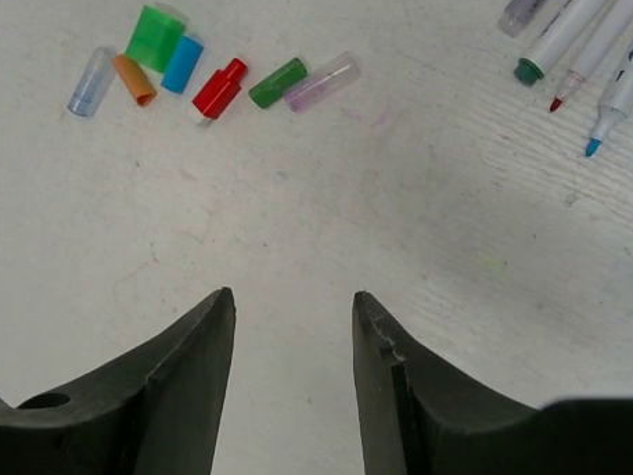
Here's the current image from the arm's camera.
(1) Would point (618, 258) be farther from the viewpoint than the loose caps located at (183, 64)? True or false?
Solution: False.
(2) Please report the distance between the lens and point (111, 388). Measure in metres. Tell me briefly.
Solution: The camera sees point (111, 388) at a depth of 0.081 metres.
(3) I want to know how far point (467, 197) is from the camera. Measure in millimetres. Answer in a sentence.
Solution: In this image, the depth of point (467, 197) is roughly 254 millimetres.
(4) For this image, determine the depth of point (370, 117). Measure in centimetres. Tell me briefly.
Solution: From the lens, point (370, 117) is about 27.0 centimetres away.
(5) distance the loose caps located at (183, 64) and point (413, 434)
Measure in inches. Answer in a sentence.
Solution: The actual distance between the loose caps located at (183, 64) and point (413, 434) is close to 10.9 inches.
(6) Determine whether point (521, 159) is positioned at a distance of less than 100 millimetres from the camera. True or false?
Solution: False.
